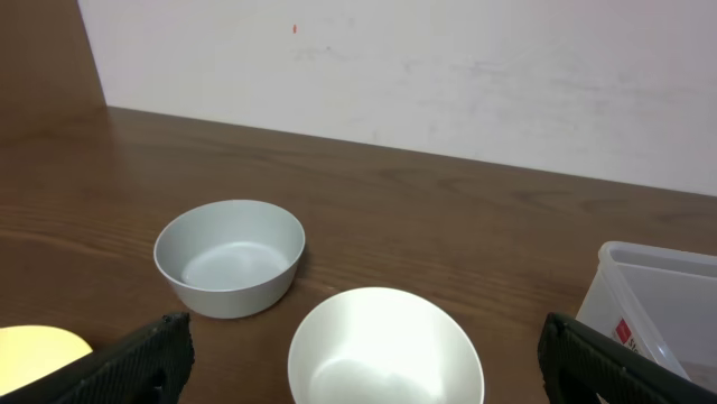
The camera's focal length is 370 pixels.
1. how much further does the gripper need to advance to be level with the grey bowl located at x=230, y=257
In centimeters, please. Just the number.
22.1
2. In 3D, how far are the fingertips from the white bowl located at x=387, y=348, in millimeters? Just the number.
197
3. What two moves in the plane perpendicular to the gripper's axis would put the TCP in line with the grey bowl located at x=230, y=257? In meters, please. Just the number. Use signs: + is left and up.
(0.126, -0.129)
